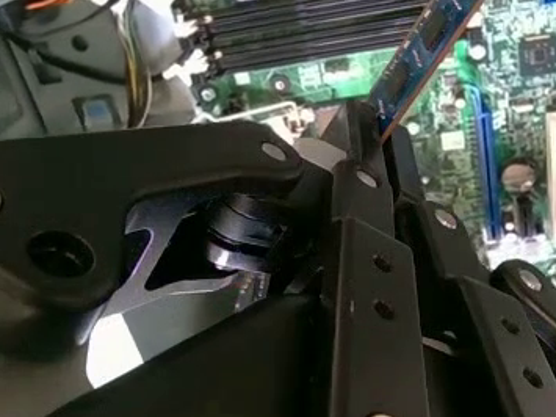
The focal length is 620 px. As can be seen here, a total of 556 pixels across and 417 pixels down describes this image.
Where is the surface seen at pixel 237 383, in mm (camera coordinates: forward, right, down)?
(72, -4, 19)

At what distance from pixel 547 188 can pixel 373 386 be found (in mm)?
337

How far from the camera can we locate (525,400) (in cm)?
7.5

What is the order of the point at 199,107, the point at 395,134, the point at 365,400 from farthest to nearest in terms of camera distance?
the point at 199,107 → the point at 395,134 → the point at 365,400

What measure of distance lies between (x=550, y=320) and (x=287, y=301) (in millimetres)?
49

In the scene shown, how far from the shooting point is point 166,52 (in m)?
0.366

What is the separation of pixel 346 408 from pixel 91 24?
0.347 meters

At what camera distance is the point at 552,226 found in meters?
0.371

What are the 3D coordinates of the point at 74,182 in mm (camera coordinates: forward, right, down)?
(83, -26, -3)

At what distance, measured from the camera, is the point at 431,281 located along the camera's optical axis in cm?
10.6

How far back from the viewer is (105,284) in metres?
0.073

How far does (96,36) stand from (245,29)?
0.309 feet

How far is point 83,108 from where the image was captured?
39.6 centimetres

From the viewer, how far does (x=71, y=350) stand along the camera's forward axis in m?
0.074

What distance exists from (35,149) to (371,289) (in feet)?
0.159

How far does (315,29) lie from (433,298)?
256 mm

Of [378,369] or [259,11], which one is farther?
[259,11]

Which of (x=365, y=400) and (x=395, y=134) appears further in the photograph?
(x=395, y=134)

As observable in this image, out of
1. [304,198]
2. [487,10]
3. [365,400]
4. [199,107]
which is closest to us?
[365,400]

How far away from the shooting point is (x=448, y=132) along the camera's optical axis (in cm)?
35.8

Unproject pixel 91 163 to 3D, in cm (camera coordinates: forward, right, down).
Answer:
(8.7, -2.5, -0.6)

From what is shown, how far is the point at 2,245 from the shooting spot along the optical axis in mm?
70

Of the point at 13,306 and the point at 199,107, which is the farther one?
the point at 199,107
